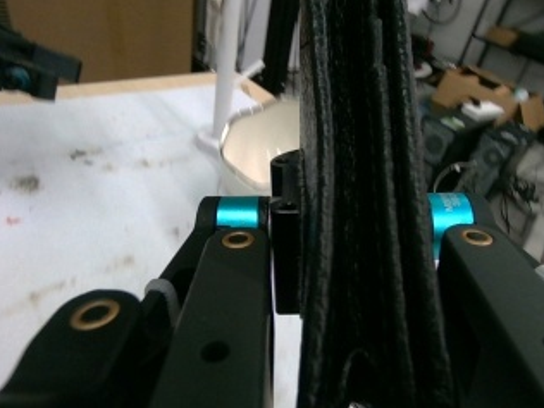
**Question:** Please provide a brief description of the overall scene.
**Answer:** A black, layered, folded item is held upright between dark mechanical fingers with turquoise fittings and brass-coloured rings. Behind it is a white, stained tabletop with a pale, round container on it. The background is a cluttered room containing cardboard boxes, cables and dark equipment.

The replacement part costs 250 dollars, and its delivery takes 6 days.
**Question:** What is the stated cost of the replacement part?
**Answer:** 250 dollars

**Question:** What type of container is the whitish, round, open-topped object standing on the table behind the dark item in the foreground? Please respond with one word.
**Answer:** Bowl

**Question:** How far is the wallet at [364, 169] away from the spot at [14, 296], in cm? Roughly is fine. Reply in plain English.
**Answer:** Roughly 31 cm in a straight line.

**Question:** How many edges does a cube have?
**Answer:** Twelve edges

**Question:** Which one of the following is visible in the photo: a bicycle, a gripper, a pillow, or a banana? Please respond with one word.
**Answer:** Gripper

